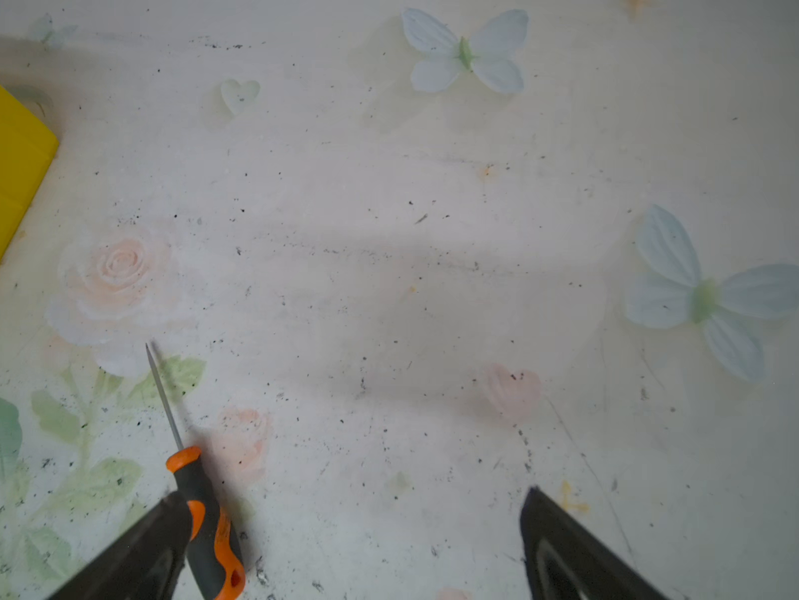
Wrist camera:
[request] If this photo were rotated 180 degrees, would the screwdriver located at [215, 561] end up right of centre?
[reply] Yes.
[request] Would the right arm have the shorter reach to the screwdriver located at [215, 561], if arms stood at the photo's left and right edges?
[reply] No.
